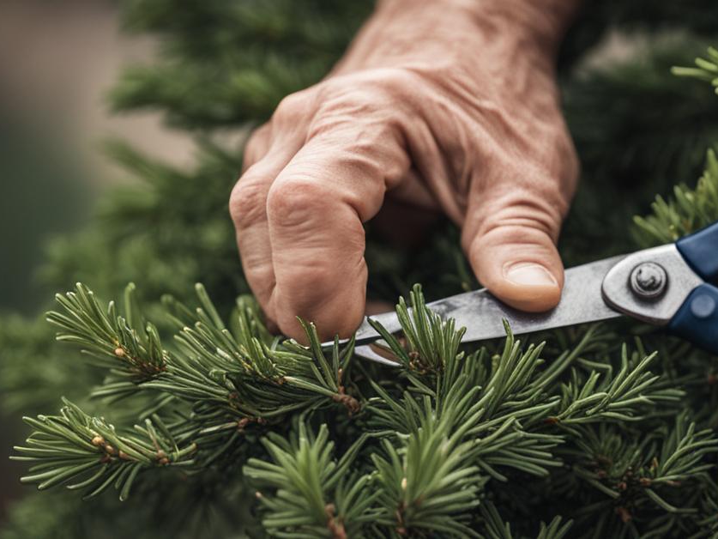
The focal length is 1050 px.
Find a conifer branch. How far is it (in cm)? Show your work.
Location: (96, 452)
Edges: (15, 451), (192, 452)
Span in pixels = √((192 − 15)² + (452 − 451)²) = 177 px
True span ≈ 4.5 cm
Distance from the camera = focal length × true span / span in pixels = 1050 × 4.5 / 177 = 26.7 cm
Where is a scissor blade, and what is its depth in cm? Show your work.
Location: (494, 312)
Edges: (354, 337), (601, 296)
Span in pixels = √((601 − 354)² + (337 − 296)²) = 250 px
True span ≈ 7.2 cm
Distance from the camera = focal length × true span / span in pixels = 1050 × 7.2 / 250 = 30.2 cm
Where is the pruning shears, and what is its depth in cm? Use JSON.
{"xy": [714, 248], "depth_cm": 30.5}
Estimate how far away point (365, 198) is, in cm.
30.1
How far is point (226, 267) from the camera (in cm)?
40.1
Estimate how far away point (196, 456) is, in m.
0.29
